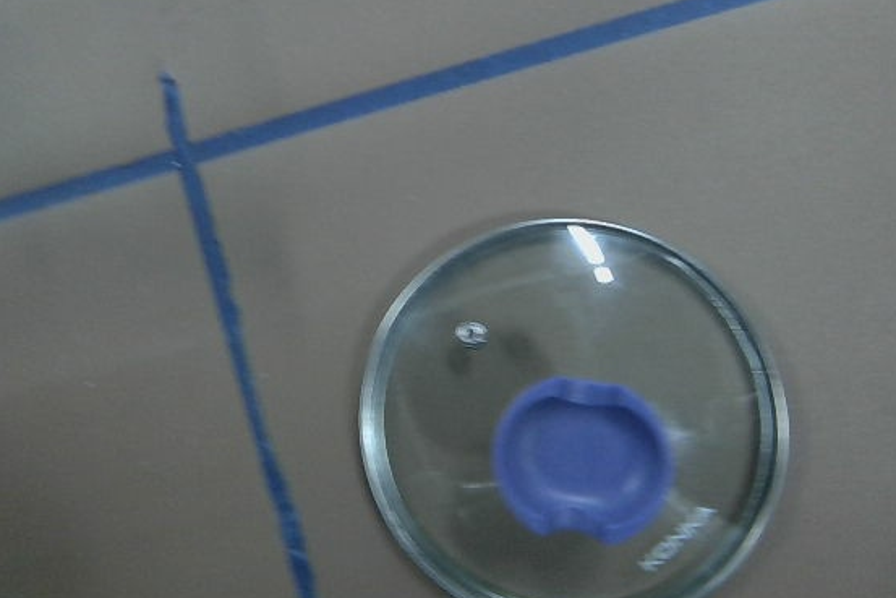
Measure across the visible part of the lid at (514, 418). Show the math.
Real span ~ 17.9 cm
Edges: (360, 418), (785, 418)
Span in the image = 785 - 360 = 425 px
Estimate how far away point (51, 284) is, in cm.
34.2
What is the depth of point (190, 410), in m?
0.337
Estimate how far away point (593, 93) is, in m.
0.322
